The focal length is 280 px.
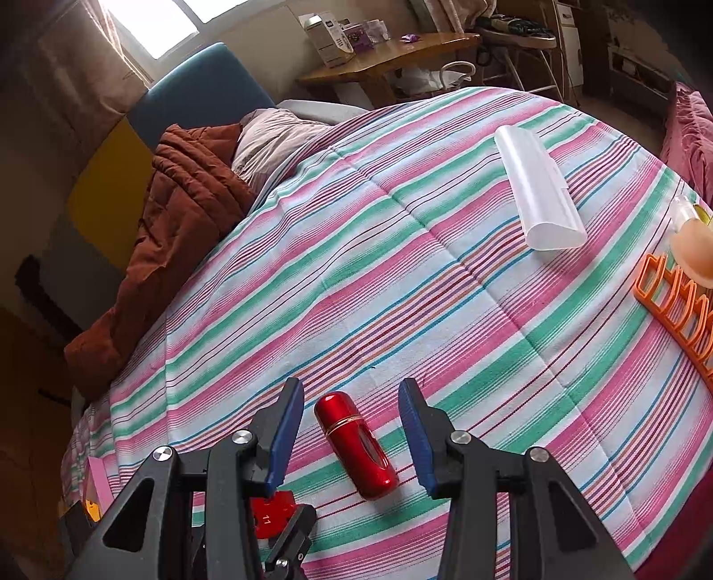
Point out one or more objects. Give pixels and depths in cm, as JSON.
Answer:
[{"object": "red capsule", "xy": [357, 451], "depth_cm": 13.8}, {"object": "white case", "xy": [539, 196], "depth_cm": 15.3}]

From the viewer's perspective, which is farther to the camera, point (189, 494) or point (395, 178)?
point (395, 178)

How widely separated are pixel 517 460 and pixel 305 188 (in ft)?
1.10

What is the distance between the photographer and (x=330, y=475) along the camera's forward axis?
157 millimetres

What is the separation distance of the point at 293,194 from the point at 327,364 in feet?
0.74

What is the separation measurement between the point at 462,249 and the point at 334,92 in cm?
101.6

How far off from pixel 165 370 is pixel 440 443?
1.069 feet

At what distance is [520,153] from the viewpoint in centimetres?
17.9

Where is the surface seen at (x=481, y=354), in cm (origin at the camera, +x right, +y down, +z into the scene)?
(8.1, 2.7, 15.4)

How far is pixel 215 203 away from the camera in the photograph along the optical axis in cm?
33.6

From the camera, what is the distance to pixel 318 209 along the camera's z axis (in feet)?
0.92

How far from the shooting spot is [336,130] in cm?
34.9

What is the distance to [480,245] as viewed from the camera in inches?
7.40

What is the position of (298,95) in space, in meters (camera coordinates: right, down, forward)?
(-0.203, -0.844, 0.814)

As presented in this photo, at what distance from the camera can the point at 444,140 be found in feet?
0.85

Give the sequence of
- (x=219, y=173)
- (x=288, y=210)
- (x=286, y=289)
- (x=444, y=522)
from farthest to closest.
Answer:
(x=219, y=173) → (x=288, y=210) → (x=286, y=289) → (x=444, y=522)

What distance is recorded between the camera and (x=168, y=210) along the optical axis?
336mm

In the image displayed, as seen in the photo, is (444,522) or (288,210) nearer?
(444,522)
